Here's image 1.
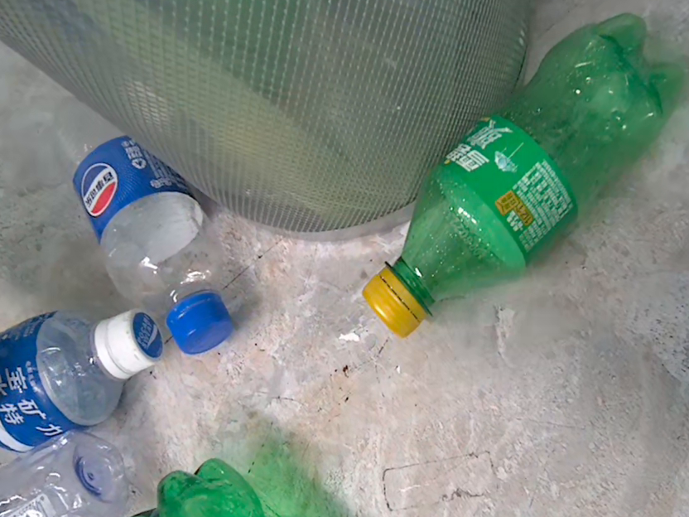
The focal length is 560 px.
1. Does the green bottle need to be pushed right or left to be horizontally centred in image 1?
Left
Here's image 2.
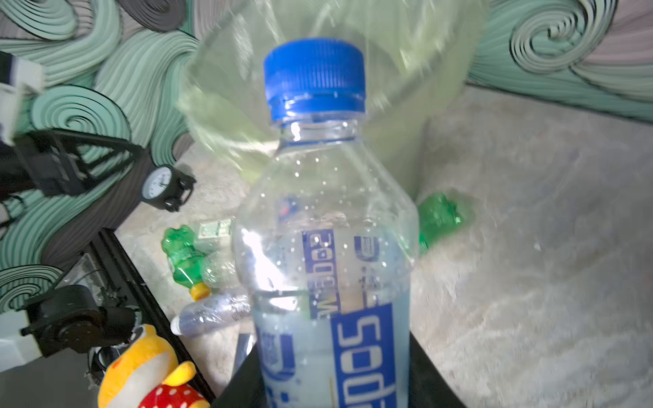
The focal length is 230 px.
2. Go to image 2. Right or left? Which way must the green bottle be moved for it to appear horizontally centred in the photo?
Right
